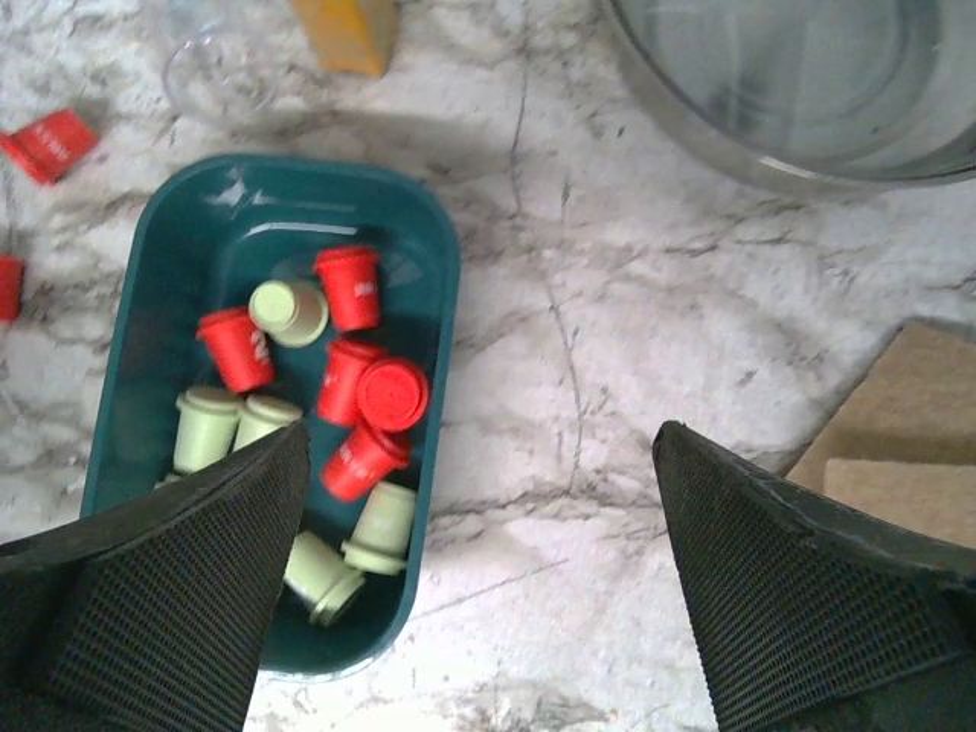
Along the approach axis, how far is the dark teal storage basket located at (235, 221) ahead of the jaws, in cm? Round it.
21
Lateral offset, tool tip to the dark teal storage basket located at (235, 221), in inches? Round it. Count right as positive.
-6
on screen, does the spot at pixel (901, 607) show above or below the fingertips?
below
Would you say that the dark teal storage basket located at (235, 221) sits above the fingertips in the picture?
yes
